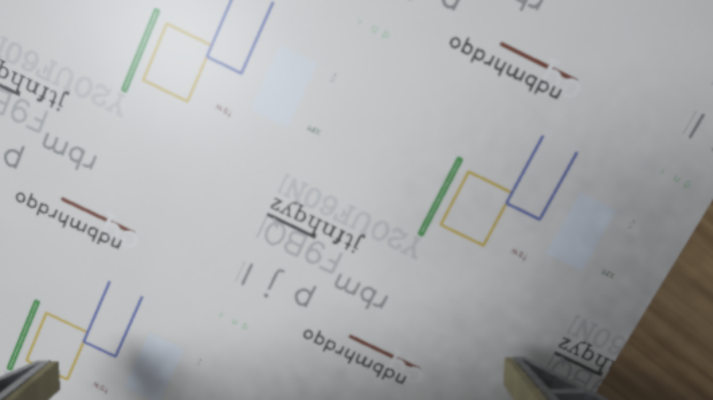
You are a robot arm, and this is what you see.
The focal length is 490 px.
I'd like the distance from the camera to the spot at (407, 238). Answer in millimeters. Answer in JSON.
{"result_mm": 139}
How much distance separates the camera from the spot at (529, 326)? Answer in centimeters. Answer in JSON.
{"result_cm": 14.3}
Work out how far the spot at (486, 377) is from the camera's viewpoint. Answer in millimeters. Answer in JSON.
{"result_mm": 145}
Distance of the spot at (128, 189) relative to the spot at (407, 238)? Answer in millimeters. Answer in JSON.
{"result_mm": 79}
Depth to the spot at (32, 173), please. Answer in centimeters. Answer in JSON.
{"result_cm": 13.6}
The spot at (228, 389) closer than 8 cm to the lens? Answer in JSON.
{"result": false}
